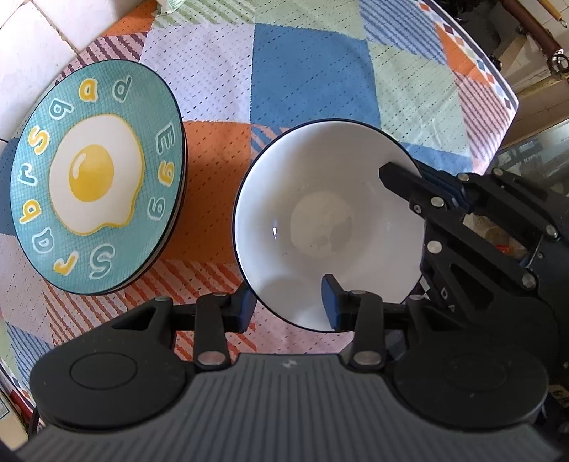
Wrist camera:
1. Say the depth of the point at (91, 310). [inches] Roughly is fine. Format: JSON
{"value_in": 8}
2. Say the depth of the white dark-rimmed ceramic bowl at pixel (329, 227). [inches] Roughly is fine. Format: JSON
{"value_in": 6}
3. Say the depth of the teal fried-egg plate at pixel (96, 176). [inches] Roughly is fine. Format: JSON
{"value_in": 7}
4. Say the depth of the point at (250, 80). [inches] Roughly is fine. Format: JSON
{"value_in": 9}
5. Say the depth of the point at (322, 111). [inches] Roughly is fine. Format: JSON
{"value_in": 9}
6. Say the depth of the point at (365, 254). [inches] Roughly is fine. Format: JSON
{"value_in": 7}
